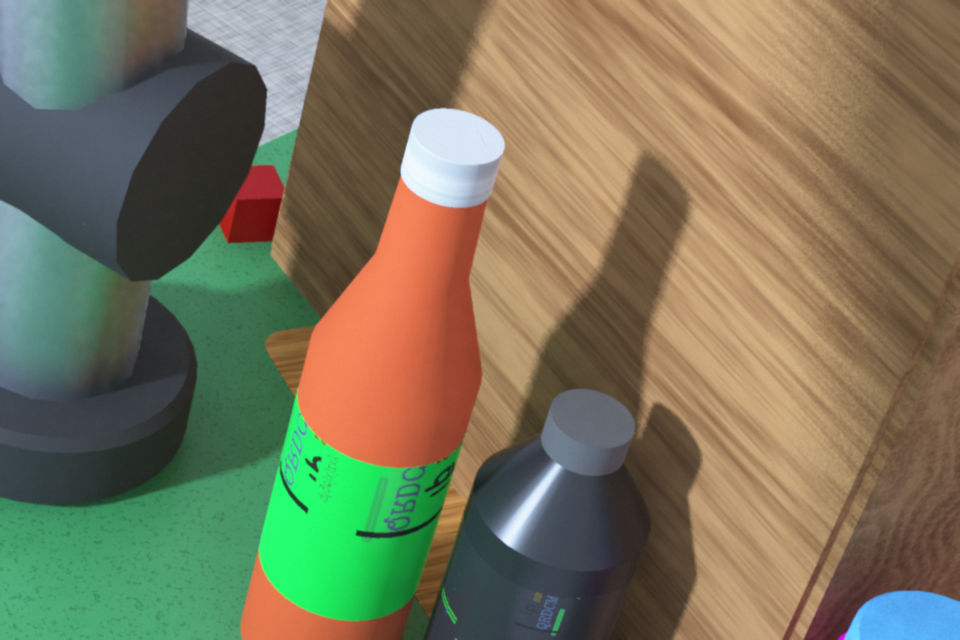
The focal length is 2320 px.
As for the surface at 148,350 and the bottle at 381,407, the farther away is the surface at 148,350.
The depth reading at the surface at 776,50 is 74.3 cm.
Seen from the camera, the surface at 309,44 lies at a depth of 250.9 cm.
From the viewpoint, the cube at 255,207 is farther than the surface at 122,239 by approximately 23.1 cm.
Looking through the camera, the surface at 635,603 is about 86.3 cm away.
